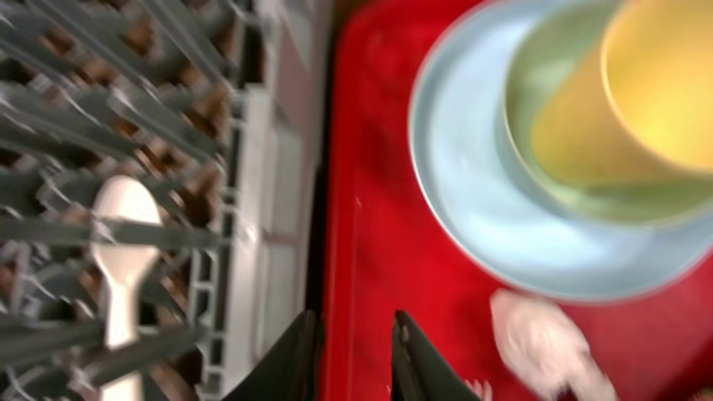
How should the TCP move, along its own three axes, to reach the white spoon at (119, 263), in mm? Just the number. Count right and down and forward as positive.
-129, 44, 90
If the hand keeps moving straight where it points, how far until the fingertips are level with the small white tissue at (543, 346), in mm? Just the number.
63
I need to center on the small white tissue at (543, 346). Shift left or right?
right
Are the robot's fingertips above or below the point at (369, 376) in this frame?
above
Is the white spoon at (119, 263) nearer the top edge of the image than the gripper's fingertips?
yes
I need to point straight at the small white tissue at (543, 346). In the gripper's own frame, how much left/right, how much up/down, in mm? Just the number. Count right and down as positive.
97, 77
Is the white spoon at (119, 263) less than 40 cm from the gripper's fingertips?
yes
